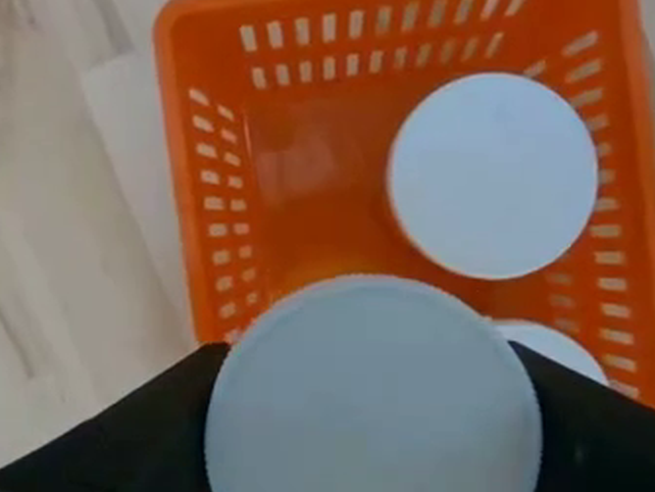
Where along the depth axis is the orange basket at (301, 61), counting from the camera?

Somewhere near 17.9 centimeters.

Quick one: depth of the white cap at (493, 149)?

About 13.7 centimeters.

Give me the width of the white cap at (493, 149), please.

Around 4.4 centimeters, I'd say.

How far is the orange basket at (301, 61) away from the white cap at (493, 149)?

6.8 centimeters

